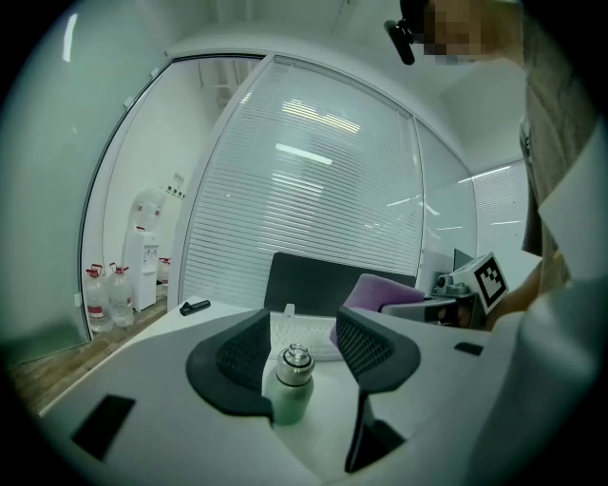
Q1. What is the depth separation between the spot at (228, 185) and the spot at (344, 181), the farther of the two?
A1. roughly 4.8 in

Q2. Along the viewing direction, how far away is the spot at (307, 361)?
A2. roughly 6.6 in

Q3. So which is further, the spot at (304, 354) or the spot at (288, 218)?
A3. the spot at (288, 218)

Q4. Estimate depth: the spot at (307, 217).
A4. roughly 24.6 in

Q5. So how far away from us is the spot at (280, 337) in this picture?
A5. roughly 14.8 in

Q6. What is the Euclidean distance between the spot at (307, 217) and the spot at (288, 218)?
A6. roughly 3.3 in

